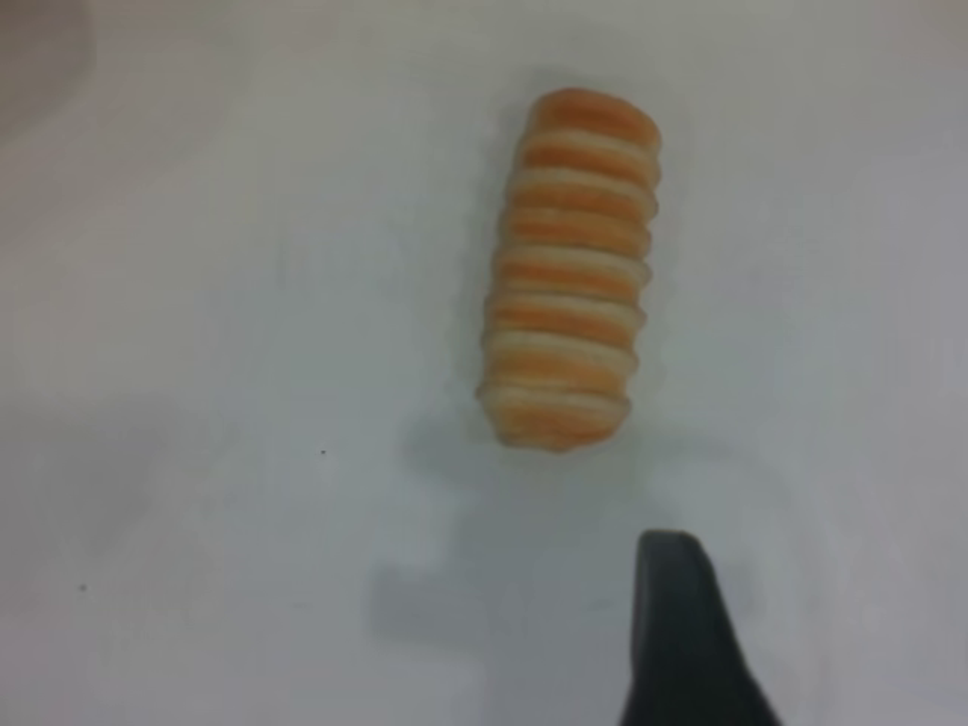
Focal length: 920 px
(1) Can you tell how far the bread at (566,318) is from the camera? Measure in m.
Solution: 0.349 m.
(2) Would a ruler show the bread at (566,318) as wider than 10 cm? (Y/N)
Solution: N.
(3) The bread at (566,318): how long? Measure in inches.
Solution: 5.6 in.
